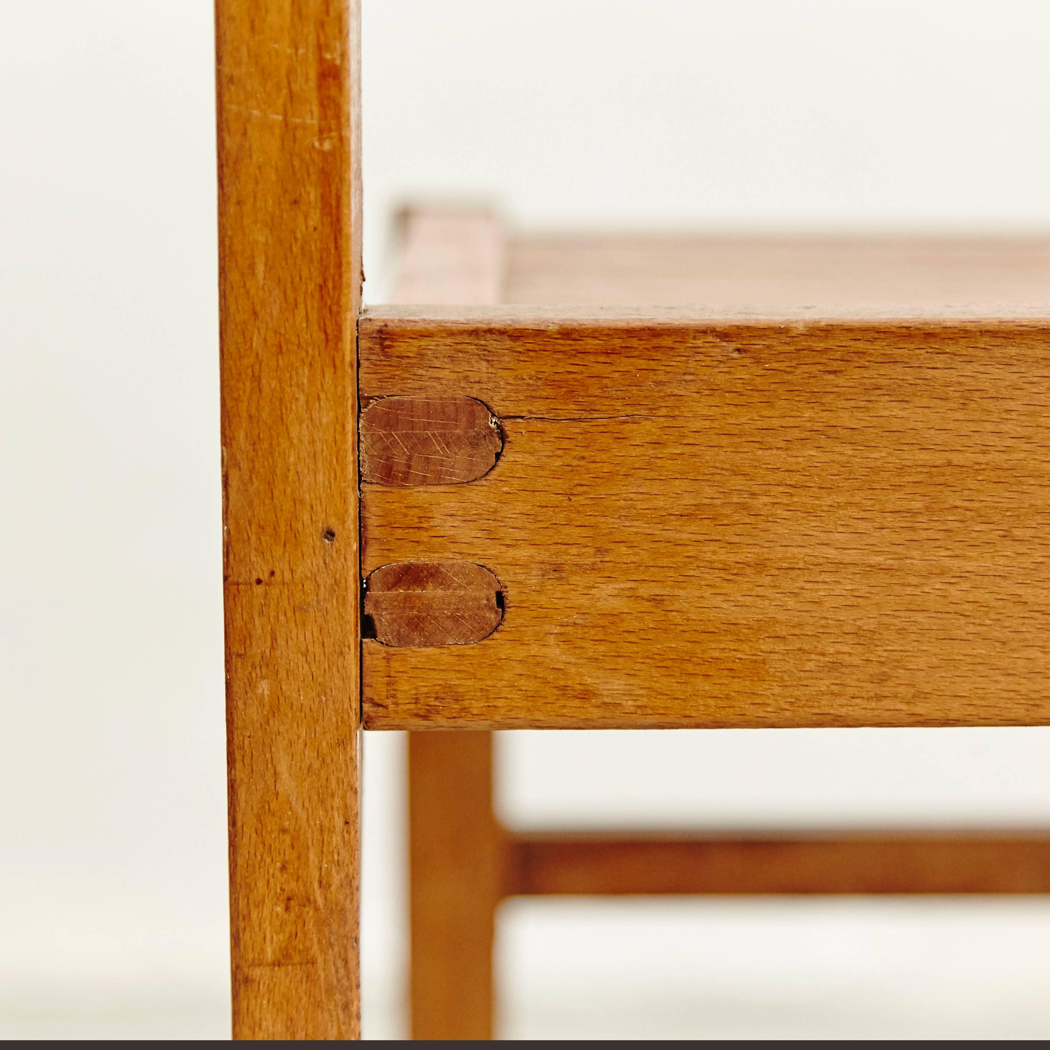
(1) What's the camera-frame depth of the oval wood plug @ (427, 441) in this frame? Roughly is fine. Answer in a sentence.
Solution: Seen from the camera, the oval wood plug @ (427, 441) lies at a depth of 39 centimetres.
